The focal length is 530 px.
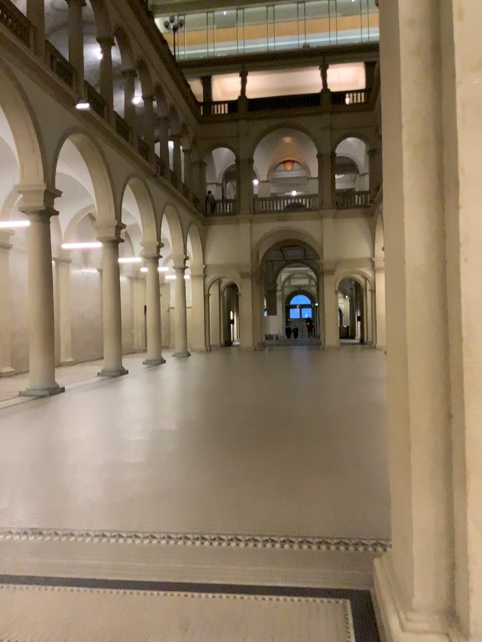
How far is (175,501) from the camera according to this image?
15.0ft

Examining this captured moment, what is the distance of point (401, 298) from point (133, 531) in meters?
2.79

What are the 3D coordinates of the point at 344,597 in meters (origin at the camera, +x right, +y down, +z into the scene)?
(0.58, 1.59, 3.00)

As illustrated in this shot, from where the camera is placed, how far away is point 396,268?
2.42 m

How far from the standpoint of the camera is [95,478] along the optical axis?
16.4ft

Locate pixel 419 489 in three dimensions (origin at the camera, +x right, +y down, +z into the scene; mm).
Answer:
(780, 763, 2324)

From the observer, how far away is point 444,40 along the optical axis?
214cm

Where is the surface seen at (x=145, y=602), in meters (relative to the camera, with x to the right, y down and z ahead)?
(-0.53, 1.61, 2.99)

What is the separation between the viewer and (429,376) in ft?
7.60

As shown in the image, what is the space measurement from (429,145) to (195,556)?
2.89 metres

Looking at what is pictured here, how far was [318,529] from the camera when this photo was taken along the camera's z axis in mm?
3961

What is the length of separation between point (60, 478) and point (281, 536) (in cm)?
227

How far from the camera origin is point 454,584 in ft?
7.18

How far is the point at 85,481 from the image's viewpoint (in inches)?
195

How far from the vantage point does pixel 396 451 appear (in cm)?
247

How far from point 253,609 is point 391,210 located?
7.22 ft

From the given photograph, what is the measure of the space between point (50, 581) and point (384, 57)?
11.5ft
